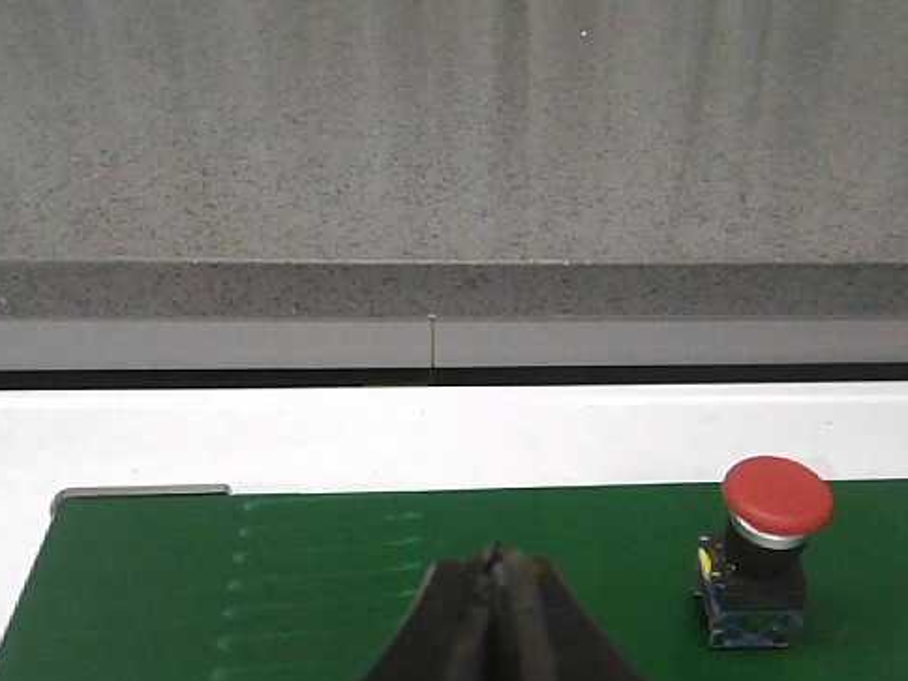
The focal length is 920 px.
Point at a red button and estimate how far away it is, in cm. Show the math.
Location: (777, 496)
Edges: (725, 496), (832, 496)
Size in the image = 832 - 725 = 107 px
True size ≈ 3.8 cm
Distance from the camera = focal length × true size / size in the image = 920 × 3.8 / 107 = 32.7 cm
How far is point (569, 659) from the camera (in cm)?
8.9
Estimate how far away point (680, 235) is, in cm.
57.1
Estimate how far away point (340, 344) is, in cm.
58.5
